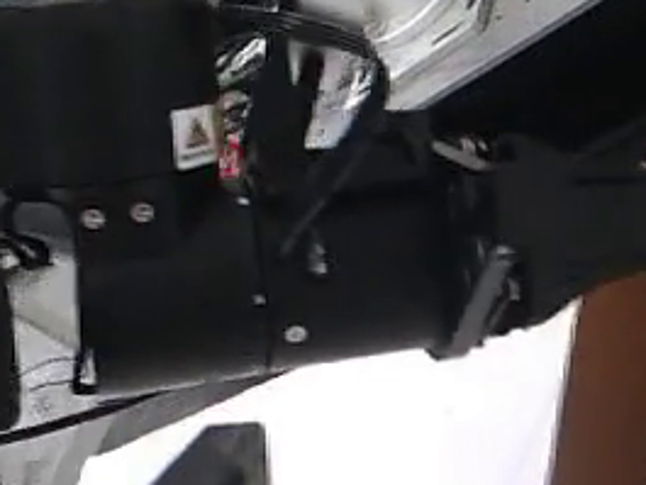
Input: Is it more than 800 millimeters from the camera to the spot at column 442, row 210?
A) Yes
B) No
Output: B)
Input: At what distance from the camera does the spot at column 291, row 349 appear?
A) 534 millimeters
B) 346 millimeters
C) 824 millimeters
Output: B)
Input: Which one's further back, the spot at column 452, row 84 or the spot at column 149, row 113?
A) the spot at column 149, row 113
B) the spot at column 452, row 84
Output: B)
